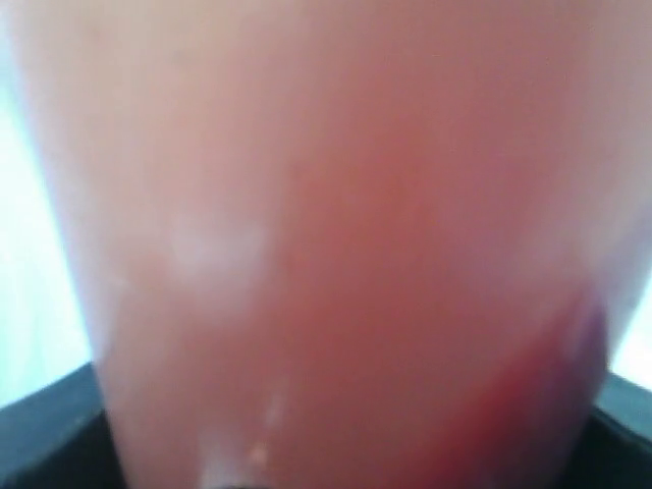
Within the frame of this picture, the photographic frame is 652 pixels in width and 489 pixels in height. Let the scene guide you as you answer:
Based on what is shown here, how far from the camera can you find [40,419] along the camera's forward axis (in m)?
0.073

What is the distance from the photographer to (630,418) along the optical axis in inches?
2.86

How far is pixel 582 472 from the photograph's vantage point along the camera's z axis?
0.263 feet

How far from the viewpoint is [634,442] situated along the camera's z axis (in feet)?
0.225

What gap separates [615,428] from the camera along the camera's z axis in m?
0.072

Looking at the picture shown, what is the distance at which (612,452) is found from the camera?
72 millimetres
